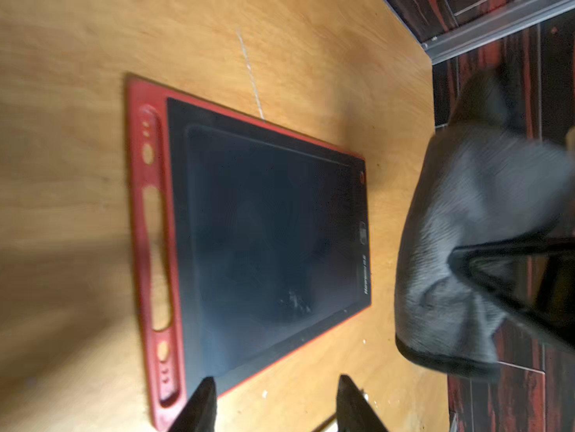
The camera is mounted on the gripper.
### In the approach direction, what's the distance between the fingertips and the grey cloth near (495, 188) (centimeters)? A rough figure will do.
9

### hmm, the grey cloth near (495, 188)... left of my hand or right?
right

